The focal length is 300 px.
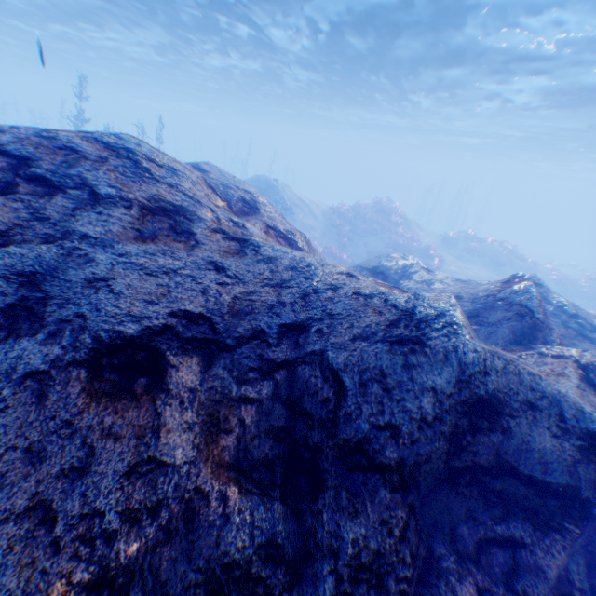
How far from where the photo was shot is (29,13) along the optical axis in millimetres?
21391

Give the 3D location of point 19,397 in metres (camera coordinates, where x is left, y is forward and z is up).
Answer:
(2.12, 2.27, -0.76)

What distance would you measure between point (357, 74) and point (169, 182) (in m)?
24.1

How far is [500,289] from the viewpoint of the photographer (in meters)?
6.61

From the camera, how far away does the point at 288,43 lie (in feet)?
61.4

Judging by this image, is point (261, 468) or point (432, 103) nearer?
point (261, 468)

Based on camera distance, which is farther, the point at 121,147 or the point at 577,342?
the point at 577,342

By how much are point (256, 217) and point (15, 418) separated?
16.7 feet

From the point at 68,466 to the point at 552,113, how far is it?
33.6m

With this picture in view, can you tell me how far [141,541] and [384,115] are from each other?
40190 mm

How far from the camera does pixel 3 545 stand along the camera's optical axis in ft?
6.13

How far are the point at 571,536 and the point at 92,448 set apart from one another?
16.6ft

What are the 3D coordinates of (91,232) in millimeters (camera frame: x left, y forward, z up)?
(2166, 3129, 689)

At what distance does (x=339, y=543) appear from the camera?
2.49 meters

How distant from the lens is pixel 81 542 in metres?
2.01

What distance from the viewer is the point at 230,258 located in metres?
3.87

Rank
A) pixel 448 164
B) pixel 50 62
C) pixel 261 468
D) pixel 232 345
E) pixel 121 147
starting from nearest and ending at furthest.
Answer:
1. pixel 261 468
2. pixel 232 345
3. pixel 121 147
4. pixel 50 62
5. pixel 448 164

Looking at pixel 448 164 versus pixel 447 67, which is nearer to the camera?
pixel 447 67

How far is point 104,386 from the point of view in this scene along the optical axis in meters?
2.53

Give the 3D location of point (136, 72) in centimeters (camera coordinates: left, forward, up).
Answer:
(1820, 3356, 2543)

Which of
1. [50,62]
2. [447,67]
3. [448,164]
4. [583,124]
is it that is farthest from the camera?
[448,164]

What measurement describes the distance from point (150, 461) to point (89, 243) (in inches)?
86.6

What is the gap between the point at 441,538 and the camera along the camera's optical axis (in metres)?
3.38
